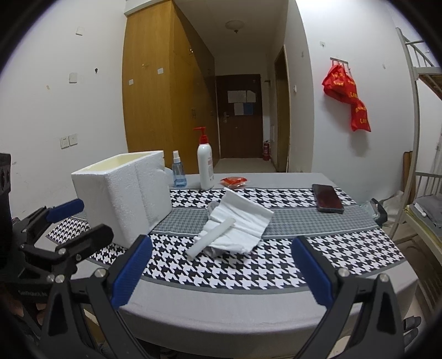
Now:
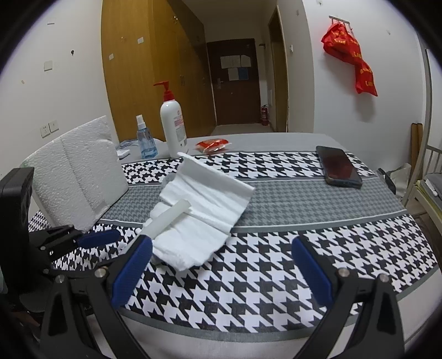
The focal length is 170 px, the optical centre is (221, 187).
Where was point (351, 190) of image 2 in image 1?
[335, 215]
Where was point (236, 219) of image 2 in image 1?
[263, 231]
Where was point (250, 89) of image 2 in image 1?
[254, 124]
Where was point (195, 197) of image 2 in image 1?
[236, 217]
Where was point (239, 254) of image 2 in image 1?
[266, 250]
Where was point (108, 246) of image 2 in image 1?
[168, 249]
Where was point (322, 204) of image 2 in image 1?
[314, 223]
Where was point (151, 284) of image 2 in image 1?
[212, 269]
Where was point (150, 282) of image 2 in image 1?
[211, 268]
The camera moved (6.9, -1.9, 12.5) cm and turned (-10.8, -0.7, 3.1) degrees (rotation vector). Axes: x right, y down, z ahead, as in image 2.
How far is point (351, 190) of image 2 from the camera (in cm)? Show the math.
In image 1: (335, 215)
Lens distortion: too large to triangulate
Depth by eye ≈ 22.8 cm
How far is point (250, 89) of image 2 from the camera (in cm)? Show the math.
In image 1: (254, 124)
Lens distortion: too large to triangulate
Depth by eye ≈ 323.4 cm
